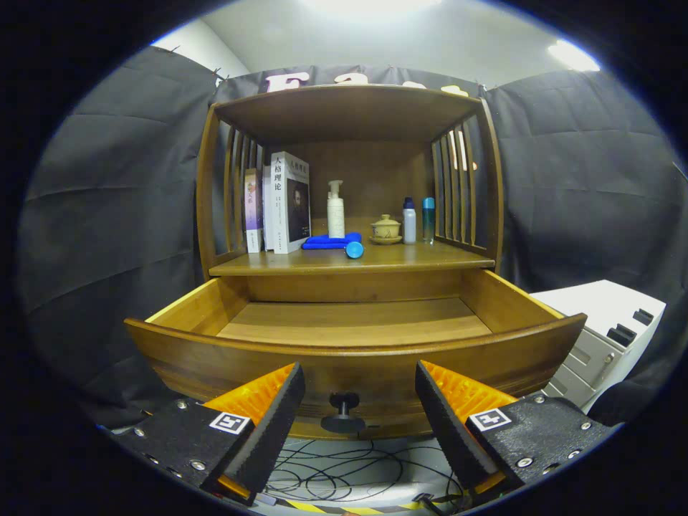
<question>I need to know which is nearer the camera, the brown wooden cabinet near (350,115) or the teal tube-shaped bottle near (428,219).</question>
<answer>The brown wooden cabinet sits closer.</answer>
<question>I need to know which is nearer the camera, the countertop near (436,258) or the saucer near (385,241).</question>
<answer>The countertop sits closer.</answer>
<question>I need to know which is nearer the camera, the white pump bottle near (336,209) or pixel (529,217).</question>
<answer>The white pump bottle near (336,209) sits closer.</answer>
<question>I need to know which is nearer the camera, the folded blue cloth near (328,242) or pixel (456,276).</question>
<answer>Pixel (456,276) sits closer.</answer>
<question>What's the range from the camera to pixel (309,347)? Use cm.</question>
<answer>I'd estimate 15.7 cm.</answer>
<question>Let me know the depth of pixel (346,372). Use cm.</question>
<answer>Depth: 15.3 cm.</answer>
